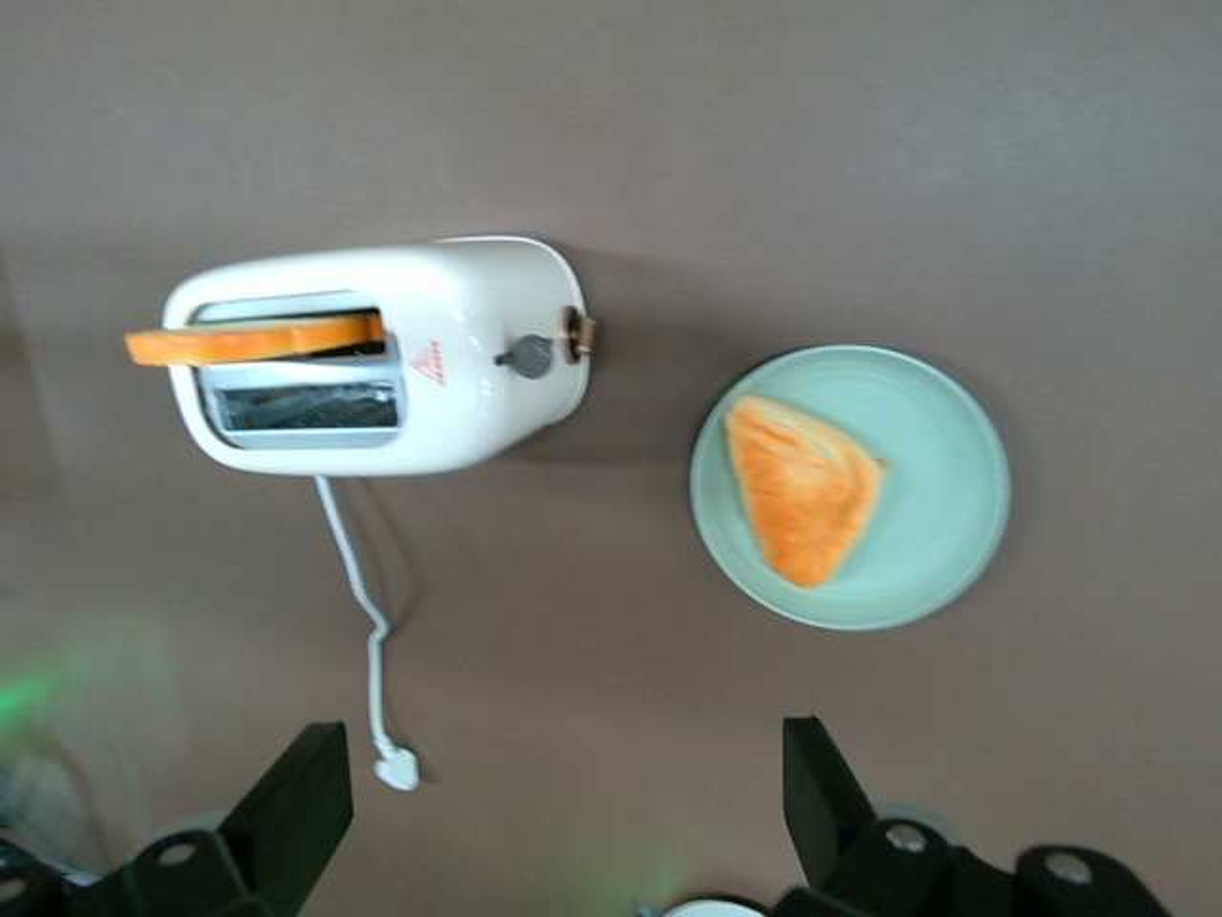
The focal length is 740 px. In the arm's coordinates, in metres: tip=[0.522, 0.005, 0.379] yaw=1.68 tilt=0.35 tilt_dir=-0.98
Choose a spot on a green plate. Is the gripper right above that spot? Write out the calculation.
Green plate: pixel (955, 518)
Where the gripper would land: (777, 387)
Error right in the image: about 0.119 m
Error up in the image: about -0.082 m
Image right, in the arm's axes = (cos(yaw), sin(yaw)) = (cos(1.68), sin(1.68)) = (-0.109, 0.994)
Image up, in the arm's axes = (-sin(yaw), cos(yaw)) = (-0.994, -0.109)
Move = error right * image right + error up * image up = 0.119 * (-0.109, 0.994) + (-0.082) * (-0.994, -0.109) = (0.069, 0.127) m
Goal = tip + move = (0.522, 0.005) + (0.069, 0.127) = (0.591, 0.132) m
Distance to move = sqrt(0.069^2 + 0.127^2) = 0.145 m
Lined up (within 0.02 m)? 0.145 >= 0.02, so no
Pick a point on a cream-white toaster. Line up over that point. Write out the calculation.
Cream-white toaster: pixel (384, 352)
Where the gripper would land: (777, 387)
Error right in the image: about -0.205 m
Error up in the image: about 0.039 m
Image right, in the arm's axes = (cos(yaw), sin(yaw)) = (cos(1.68), sin(1.68)) = (-0.109, 0.994)
Image up, in the arm's axes = (-sin(yaw), cos(yaw)) = (-0.994, -0.109)
Move = error right * image right + error up * image up = -0.205 * (-0.109, 0.994) + 0.039 * (-0.994, -0.109) = (-0.016, -0.208) m
Goal = tip + move = (0.522, 0.005) + (-0.016, -0.208) = (0.506, -0.203) m
Distance to move = sqrt((-0.016)^2 + (-0.208)^2) = 0.209 m
Already lined up (within 0.02 m)? 0.209 >= 0.02, so no
